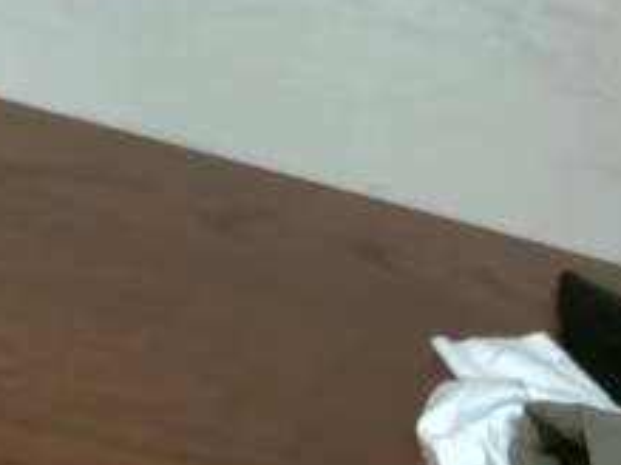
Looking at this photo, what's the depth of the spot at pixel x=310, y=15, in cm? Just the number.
58.3

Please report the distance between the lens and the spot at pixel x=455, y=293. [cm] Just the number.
55.0

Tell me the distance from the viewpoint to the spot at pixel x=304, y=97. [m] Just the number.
0.605

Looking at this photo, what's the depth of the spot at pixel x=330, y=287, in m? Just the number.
0.509

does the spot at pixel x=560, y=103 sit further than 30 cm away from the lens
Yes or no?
Yes

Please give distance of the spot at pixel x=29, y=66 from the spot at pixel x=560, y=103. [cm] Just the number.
34.3

